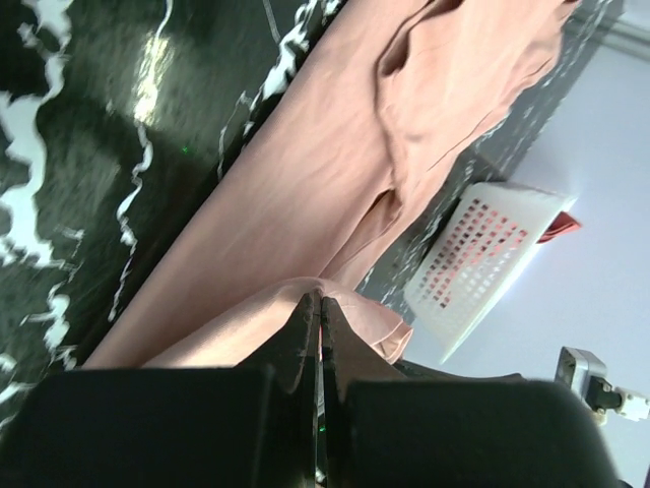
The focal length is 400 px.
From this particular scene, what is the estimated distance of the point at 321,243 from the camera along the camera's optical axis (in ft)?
0.874

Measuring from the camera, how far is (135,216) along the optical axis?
0.529 feet

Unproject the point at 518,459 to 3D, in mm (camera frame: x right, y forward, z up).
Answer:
(15, 30, -16)

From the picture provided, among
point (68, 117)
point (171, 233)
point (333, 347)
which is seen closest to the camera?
point (333, 347)

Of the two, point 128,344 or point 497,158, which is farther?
point 497,158

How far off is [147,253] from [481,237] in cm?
40.6

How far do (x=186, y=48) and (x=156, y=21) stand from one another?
0.043ft

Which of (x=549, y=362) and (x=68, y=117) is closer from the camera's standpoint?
(x=68, y=117)

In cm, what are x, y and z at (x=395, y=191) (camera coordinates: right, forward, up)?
(5.1, 29.3, 4.1)

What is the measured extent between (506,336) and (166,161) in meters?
0.798

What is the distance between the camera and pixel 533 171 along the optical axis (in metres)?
0.679

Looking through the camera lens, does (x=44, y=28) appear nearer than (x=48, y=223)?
Yes

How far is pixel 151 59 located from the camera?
12.9 centimetres

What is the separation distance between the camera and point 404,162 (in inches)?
10.55

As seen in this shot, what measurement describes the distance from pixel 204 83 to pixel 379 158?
0.433 ft

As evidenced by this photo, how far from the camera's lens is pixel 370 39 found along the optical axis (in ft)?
0.613

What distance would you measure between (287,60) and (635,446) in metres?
0.819

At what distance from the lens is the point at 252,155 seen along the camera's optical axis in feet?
0.592

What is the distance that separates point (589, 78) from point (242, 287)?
0.702m

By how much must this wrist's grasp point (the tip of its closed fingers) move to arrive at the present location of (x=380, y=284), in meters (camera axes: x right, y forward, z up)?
(0.067, 0.328, -0.025)

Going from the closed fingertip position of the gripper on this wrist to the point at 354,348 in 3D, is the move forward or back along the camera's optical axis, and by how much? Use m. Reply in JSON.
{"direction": "back", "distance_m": 0.060}

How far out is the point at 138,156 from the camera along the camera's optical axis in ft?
0.478

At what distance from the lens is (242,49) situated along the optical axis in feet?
0.494

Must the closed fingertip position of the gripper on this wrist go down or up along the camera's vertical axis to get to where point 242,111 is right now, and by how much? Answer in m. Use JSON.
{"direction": "up", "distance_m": 0.077}

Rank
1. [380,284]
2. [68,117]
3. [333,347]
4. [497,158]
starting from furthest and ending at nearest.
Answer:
[497,158], [380,284], [68,117], [333,347]

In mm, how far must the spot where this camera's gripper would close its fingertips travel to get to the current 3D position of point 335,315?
36

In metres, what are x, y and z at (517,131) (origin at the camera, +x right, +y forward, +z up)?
(0.255, 0.526, 0.155)
